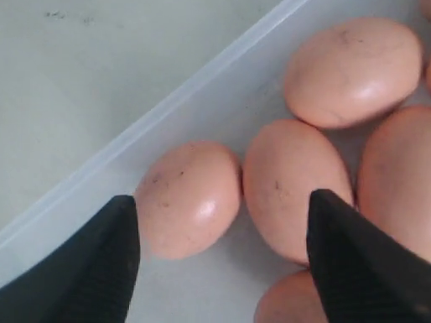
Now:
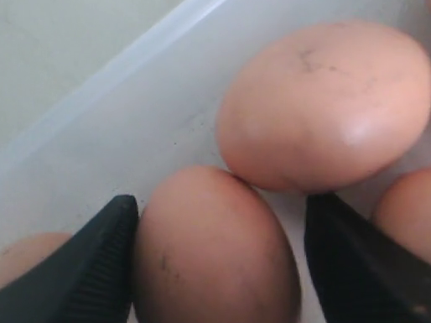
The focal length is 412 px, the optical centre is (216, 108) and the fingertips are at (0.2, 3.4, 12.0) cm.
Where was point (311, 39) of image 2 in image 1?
[346, 25]
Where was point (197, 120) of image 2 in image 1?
[263, 90]
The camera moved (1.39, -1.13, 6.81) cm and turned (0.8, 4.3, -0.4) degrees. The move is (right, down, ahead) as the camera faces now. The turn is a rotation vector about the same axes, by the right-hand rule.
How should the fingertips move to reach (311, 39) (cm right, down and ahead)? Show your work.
Match in image 1: (346, 25)
Lens distortion: small
With the camera's turn undone = (346, 25) rotated by (-0.8, -4.3, 0.4) degrees = (313, 33)
Parallax in y = 33 - 39 = -6 px, too small to triangulate
Estimated depth: about 10.0 cm
Right of the camera = (x - centre x) * depth / focal length = (311 - 216) * 10.0 / 412 = 2.3 cm
Down from the camera = (y - centre y) * depth / focal length = (39 - 108) * 10.0 / 412 = -1.7 cm
From the fingertips = (right, down, depth) - fingertips = (2.3, -1.7, 10.0) - (0.2, 3.4, 12.0) = (2.1, -5.1, -2.0) cm
Between the fingers? no
